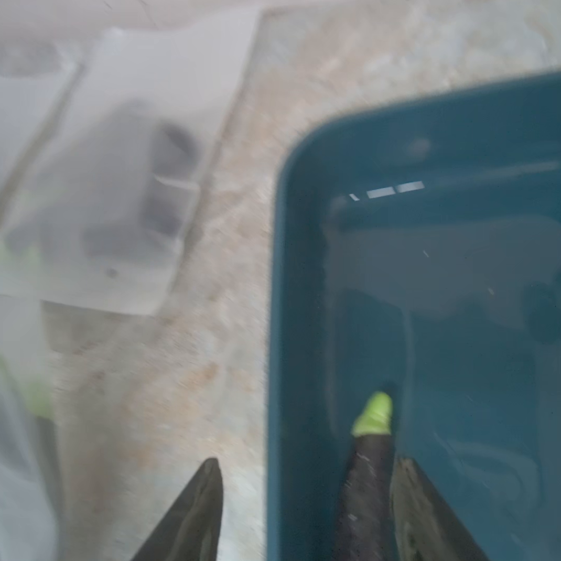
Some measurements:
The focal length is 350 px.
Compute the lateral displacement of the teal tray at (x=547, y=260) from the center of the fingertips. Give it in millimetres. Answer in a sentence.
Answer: I need to move sideways to line up with the teal tray, and the move is 164 mm to the right.
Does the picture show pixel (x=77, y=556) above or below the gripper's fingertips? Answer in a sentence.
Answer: Pixel (x=77, y=556) appears below the gripper's fingertips in the picture.
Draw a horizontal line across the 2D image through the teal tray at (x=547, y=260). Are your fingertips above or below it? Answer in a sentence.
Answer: The fingertips appear below the teal tray at (x=547, y=260) in the 2D image.
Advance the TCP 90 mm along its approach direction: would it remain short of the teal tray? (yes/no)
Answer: yes
